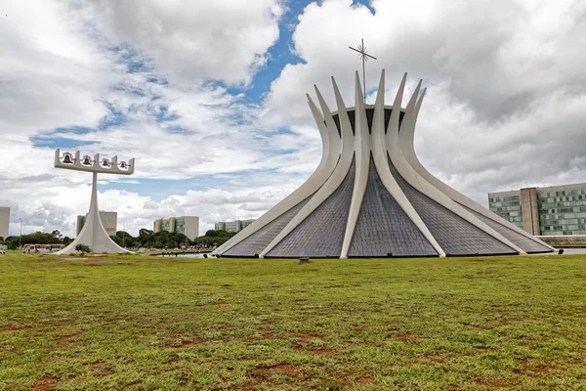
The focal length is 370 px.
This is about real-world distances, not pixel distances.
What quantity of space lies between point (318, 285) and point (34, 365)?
7.73m

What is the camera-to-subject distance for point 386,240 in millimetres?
26438

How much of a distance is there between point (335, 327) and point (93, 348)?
356 centimetres

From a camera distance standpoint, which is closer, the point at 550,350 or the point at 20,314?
the point at 550,350

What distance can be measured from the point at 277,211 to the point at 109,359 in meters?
29.4

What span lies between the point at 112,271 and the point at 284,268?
26.2ft

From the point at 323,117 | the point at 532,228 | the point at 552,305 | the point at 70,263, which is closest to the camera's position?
the point at 552,305

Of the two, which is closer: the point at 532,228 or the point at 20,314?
the point at 20,314

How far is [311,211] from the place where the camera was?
31422 millimetres

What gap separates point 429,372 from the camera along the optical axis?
4047 mm

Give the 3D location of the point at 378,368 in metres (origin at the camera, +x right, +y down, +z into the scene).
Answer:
(0.97, 1.97, 4.21)

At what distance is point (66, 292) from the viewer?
1025 centimetres

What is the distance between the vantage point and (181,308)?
7.82m

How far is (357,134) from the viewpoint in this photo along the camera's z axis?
34781 millimetres

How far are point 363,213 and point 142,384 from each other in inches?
1057

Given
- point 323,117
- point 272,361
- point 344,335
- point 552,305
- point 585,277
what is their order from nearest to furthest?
1. point 272,361
2. point 344,335
3. point 552,305
4. point 585,277
5. point 323,117

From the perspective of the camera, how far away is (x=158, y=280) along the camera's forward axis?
43.9 feet

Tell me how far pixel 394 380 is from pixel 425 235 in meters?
23.9

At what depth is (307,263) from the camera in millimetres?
20625

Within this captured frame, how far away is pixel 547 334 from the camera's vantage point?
17.6 feet

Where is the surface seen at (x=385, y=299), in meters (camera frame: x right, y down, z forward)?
(2.11, 2.38, 8.45)

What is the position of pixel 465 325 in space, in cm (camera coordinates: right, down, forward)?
(281, 211, 602)

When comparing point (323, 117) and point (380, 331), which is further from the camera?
point (323, 117)
